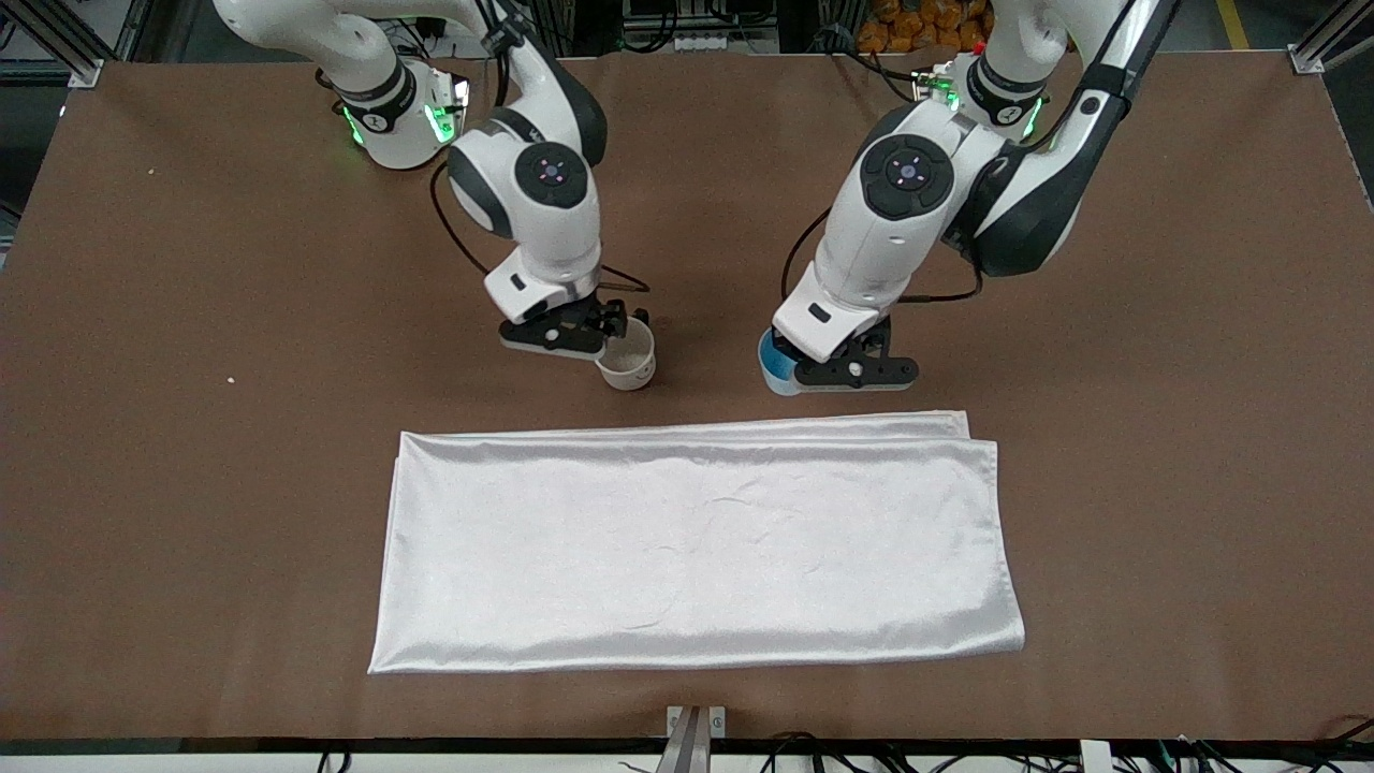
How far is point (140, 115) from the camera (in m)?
1.331
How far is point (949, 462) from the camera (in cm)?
105.6
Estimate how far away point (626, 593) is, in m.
1.013
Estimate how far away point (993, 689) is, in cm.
96.4
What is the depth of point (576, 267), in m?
0.747
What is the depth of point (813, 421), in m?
1.082
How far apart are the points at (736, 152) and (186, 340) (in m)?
0.982
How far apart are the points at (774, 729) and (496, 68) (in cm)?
123.6
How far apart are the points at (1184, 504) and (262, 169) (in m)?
1.630
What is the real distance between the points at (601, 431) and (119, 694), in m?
0.756
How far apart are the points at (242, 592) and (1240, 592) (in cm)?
143.0
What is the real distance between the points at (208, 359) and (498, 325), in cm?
47.7
